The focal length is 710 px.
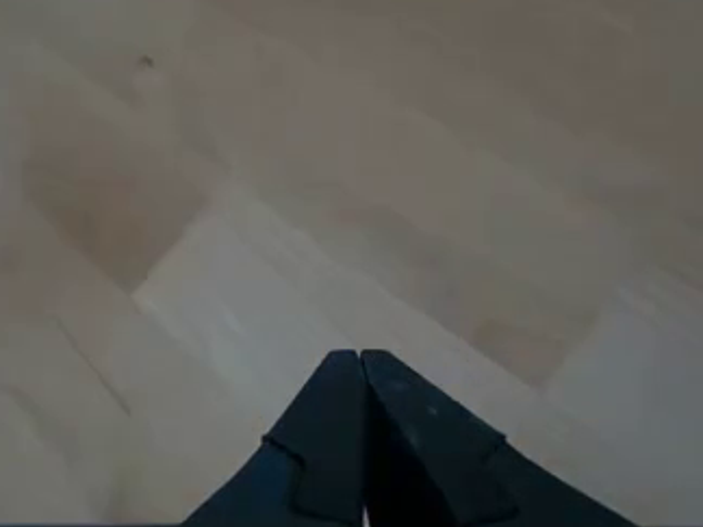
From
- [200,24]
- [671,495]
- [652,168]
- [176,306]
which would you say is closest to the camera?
[671,495]

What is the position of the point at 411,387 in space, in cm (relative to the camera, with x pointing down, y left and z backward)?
(1.6, -0.7, -9.1)

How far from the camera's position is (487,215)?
0.556 ft

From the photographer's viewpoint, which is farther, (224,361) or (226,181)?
(226,181)

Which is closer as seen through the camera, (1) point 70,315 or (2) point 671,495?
(2) point 671,495

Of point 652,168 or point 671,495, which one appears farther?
point 652,168

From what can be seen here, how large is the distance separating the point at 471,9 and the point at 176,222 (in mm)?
101

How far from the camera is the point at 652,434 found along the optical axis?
0.463 ft

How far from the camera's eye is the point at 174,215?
19.6 centimetres

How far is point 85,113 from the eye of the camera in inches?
8.82

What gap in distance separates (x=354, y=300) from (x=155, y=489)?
0.07 m

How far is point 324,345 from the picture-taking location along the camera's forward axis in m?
0.17

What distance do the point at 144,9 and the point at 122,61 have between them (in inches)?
0.86

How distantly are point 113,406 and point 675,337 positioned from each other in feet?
0.43

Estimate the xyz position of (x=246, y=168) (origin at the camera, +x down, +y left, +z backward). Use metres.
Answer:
(-0.027, 0.030, -0.196)

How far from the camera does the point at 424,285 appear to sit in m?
0.17

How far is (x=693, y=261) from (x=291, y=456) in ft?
0.38

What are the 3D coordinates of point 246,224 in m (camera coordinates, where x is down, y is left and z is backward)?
(-0.010, 0.029, -0.188)

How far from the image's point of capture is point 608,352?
0.15 m

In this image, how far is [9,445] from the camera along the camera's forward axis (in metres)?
0.18

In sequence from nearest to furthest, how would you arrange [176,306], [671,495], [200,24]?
1. [671,495]
2. [176,306]
3. [200,24]

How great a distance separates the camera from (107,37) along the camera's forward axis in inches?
9.32

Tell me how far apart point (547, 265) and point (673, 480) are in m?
0.05
